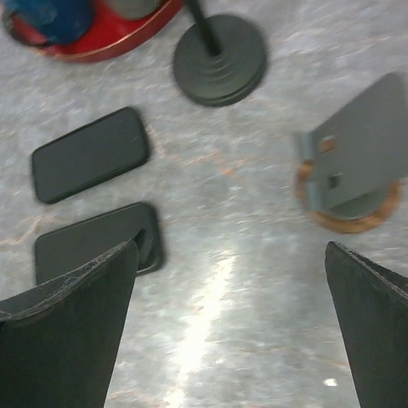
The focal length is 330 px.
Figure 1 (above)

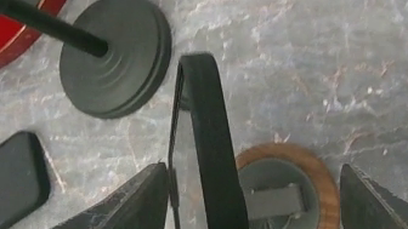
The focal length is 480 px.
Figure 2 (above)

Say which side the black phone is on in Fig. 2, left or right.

Left.

